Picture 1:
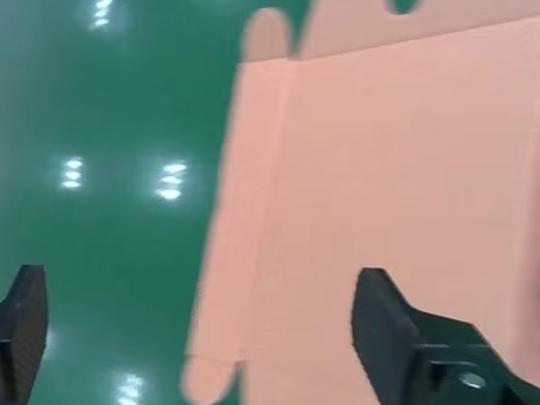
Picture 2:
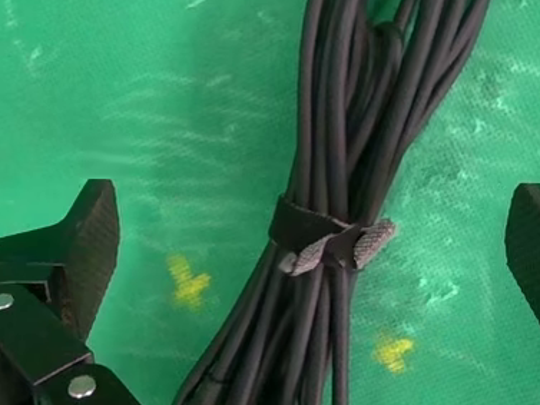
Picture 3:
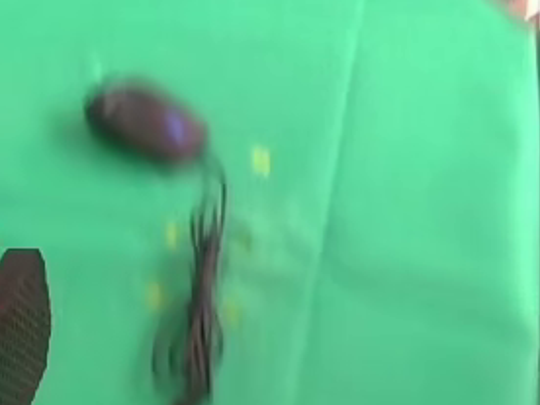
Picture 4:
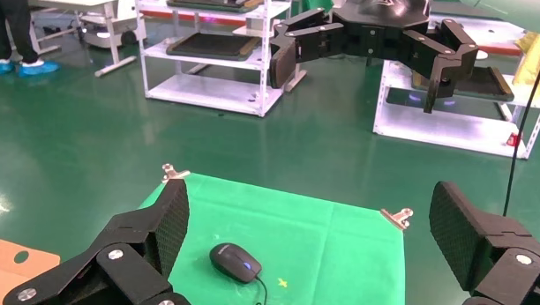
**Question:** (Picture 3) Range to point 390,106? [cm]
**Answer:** The camera depth at point 390,106 is 73.4 cm.

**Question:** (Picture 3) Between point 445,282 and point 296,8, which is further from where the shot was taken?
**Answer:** Between point 296,8 and point 445,282, the object deeper in the scene is point 296,8.

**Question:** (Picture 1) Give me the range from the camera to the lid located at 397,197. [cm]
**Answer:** The lid located at 397,197 sits 40.8 cm from the camera.

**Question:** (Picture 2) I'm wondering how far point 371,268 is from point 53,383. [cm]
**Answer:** The real-world distance between point 53,383 and point 371,268 is approximately 11.9 cm.

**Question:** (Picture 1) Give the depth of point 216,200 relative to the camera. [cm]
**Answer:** Point 216,200 appears at a camera distance of 55.9 cm.

